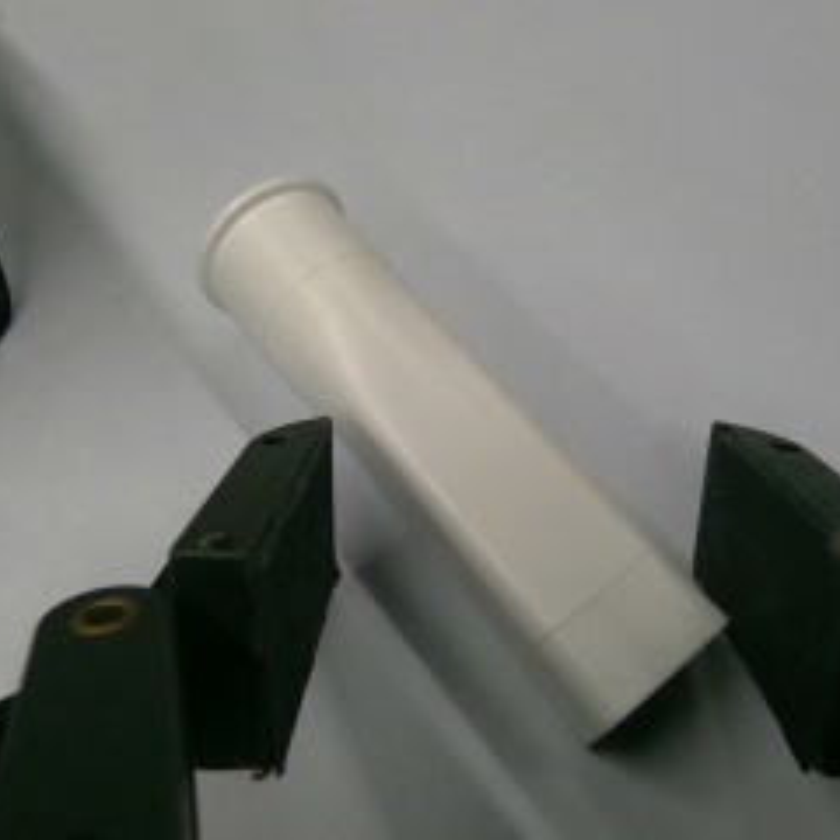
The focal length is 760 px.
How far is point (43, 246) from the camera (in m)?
0.14
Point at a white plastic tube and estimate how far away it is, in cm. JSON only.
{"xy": [610, 621], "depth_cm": 8.7}
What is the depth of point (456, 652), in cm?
10.6
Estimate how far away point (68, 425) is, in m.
0.12
